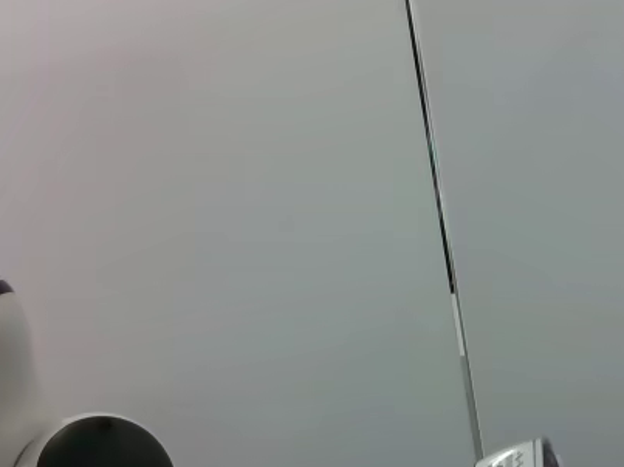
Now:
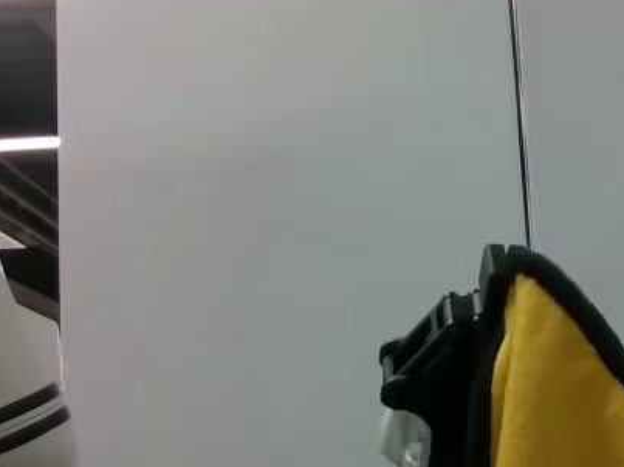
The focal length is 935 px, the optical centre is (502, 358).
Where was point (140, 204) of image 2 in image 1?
[16, 116]
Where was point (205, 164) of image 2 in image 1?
[81, 69]
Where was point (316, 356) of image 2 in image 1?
[221, 261]
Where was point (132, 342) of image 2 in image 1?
[25, 260]
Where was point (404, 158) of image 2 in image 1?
[291, 51]
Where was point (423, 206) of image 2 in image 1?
[315, 101]
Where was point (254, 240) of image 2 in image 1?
[142, 146]
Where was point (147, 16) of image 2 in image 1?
out of view
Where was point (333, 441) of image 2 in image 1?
[247, 345]
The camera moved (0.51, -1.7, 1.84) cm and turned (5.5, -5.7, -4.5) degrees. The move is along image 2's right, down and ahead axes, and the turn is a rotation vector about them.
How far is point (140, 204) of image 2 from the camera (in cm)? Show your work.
In image 1: (16, 116)
Lens distortion: too large to triangulate
Depth ≈ 76.7 cm
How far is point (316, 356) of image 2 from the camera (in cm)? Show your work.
In image 1: (221, 261)
Lens distortion: small
Corrected for the turn = (221, 261) rotated by (-5.5, 5.7, 4.5) degrees = (326, 335)
Shift in y = 335 − 356 = -21 px
Pixels from centre = 335 − 358 = -23 px
Depth = (focal length × move down − pixels from centre × move ahead) / shift = (935 × (-1.7) − (-23) × 1.84) / (-21) = (-1589.5 − (-42.32)) / (-21) = -1547.18 / (-21) = 73.7 cm
